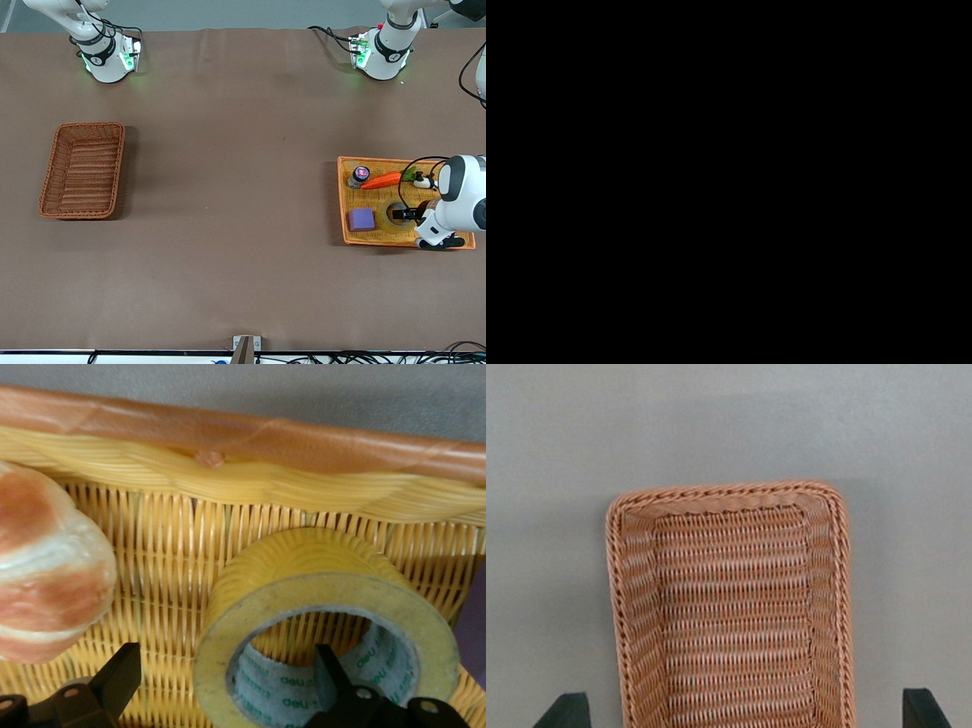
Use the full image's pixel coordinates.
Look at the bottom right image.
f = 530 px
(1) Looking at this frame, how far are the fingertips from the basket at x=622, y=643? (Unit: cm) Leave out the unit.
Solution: 42.9
